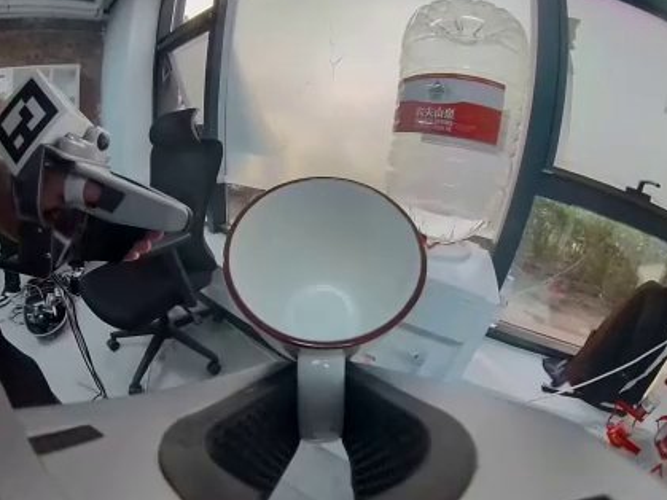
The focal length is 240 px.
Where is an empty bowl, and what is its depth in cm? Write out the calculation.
Pixel: (322, 261)
Edges: (223, 262), (424, 262)
Apparent size = 424 − 223 = 201 px
Actual size ≈ 8.7 cm
Depth = focal length × actual size / apparent size = 240 × 8.7 / 201 = 10.4 cm
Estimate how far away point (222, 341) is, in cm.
125.0
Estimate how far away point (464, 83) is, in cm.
30.1
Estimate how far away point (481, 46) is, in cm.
27.7
